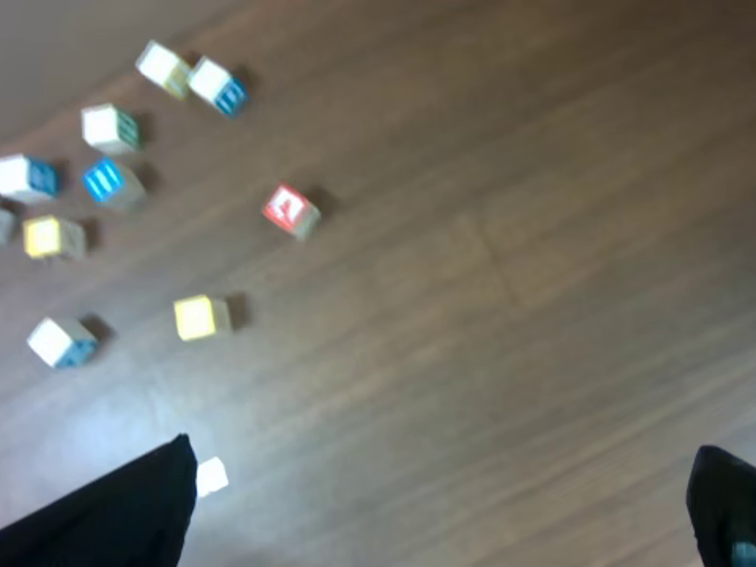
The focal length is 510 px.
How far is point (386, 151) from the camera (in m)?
0.458
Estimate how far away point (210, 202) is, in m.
0.467
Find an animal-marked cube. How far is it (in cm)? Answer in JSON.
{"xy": [214, 84], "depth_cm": 45.1}
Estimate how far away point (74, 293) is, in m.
0.467
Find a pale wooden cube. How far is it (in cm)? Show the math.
Location: (200, 312)
Edge pixels: (198, 296), (206, 336)
Size in the image = √((206 − 198)² + (336 − 296)²) = 41 px
True size ≈ 3.4 cm
Depth = focal length × true size / size in the image = 510 × 3.4 / 41 = 42.3 cm
